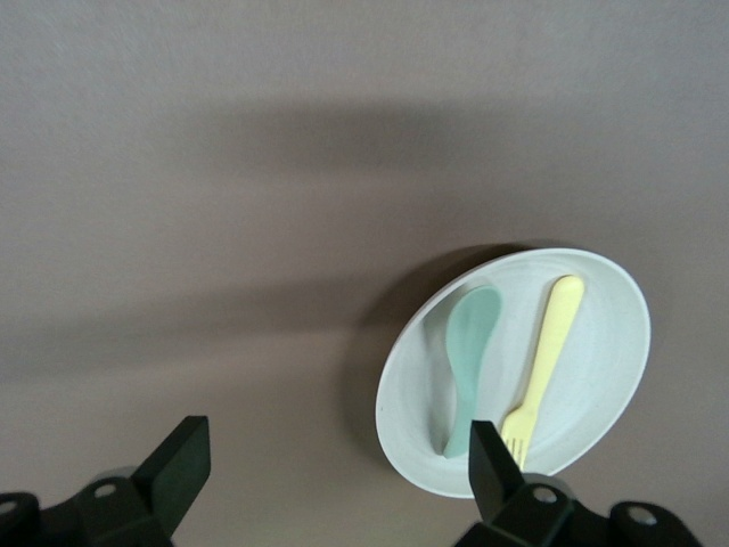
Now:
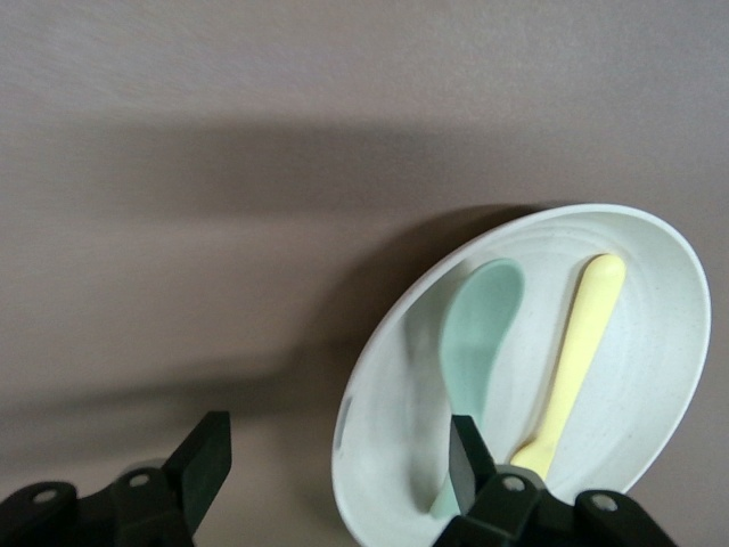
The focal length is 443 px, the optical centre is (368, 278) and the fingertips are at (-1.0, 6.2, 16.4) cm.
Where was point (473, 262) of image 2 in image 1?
[470, 284]
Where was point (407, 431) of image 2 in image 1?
[426, 395]
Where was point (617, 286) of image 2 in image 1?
[579, 297]
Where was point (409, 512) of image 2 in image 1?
[428, 452]
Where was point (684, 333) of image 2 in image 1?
[632, 331]
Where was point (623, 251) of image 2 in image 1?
[582, 273]
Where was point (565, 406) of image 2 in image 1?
[543, 382]
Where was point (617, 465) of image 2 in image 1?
[588, 426]
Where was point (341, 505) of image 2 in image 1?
[381, 442]
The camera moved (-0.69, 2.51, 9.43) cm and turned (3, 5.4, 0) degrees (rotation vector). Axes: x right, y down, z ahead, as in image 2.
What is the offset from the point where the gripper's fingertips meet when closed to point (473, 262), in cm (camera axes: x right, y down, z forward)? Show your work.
In image 1: (470, 284)
Lens distortion: small
Corrected for the turn = (470, 284) rotated by (-3, -5.4, 0) degrees = (427, 307)
Parallax in x = 427 − 473 = -46 px
Pixels from centre = 427 − 368 = 59 px
Depth = (focal length × move right − pixels from centre × move ahead) ÷ parallax = (443 × (-0.69) − 59 × 9.43) ÷ (-46) = (-305.67 − 556.37) ÷ (-46) = -862.04 ÷ (-46) = 18.7 cm
Right of the camera = (x − centre x) × depth ÷ focal length = (473 − 368) × 18.7 ÷ 443 = 4.4 cm
Down from the camera = (y − centre y) × depth ÷ focal length = (262 − 278) × 18.7 ÷ 443 = -0.7 cm
From the fingertips = (right, down, depth) − fingertips = (4.4, -0.7, 18.7) − (-1.0, 6.2, 16.4) = (5.4, -6.9, 2.3) cm
Would the fingertips close on that exact spot? no
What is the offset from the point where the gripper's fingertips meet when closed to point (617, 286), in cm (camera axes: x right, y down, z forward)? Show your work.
In image 1: (579, 297)
Lens distortion: small
Corrected for the turn = (579, 297) rotated by (-3, -5.4, 0) degrees = (530, 319)
Parallax in x = 530 − 617 = -87 px
Pixels from centre = 530 − 368 = 162 px
Depth = (focal length × move right − pixels from centre × move ahead) ÷ parallax = (443 × (-0.69) − 162 × 9.43) ÷ (-87) = (-305.67 − 1527.66) ÷ (-87) = -1833.33 ÷ (-87) = 21.1 cm
Right of the camera = (x − centre x) × depth ÷ focal length = (617 − 368) × 21.1 ÷ 443 = 11.9 cm
Down from the camera = (y − centre y) × depth ÷ focal length = (286 − 278) × 21.1 ÷ 443 = 0.4 cm
From the fingertips = (right, down, depth) − fingertips = (11.9, 0.4, 21.1) − (-1.0, 6.2, 16.4) = (12.9, -5.8, 4.7) cm
Would the fingertips close on that exact spot? no
